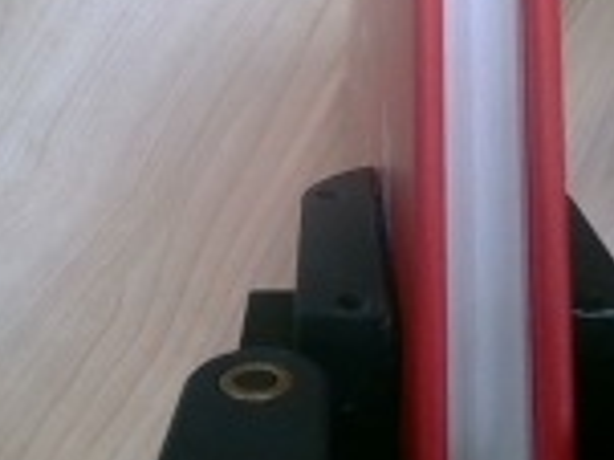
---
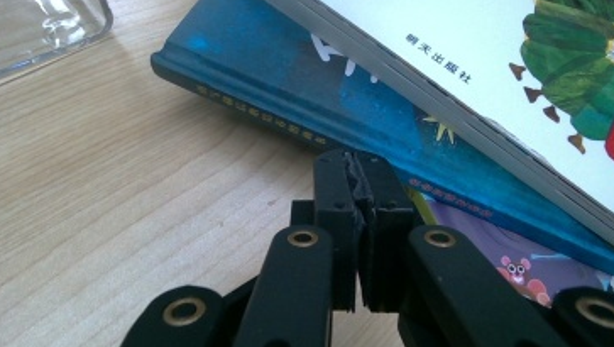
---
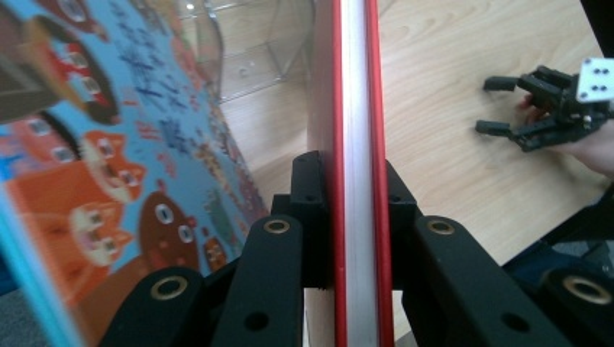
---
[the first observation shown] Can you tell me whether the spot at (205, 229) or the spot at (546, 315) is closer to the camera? the spot at (546, 315)
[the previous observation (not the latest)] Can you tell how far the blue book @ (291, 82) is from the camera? 127 millimetres
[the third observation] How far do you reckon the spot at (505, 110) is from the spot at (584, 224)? 234 millimetres
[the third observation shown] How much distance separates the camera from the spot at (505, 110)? 467 millimetres
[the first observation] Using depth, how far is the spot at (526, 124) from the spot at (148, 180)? 254 millimetres
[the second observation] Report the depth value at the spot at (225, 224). 132 millimetres
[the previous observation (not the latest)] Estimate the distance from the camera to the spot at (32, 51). 152 millimetres
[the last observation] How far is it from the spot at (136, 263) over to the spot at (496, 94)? 517 millimetres
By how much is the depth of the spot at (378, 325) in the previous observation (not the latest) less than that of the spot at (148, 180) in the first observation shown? 190 millimetres
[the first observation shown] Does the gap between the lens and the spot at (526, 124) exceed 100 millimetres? no
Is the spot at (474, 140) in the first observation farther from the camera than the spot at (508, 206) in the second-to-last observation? no
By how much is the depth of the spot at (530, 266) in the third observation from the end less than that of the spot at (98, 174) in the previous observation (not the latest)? 64 millimetres
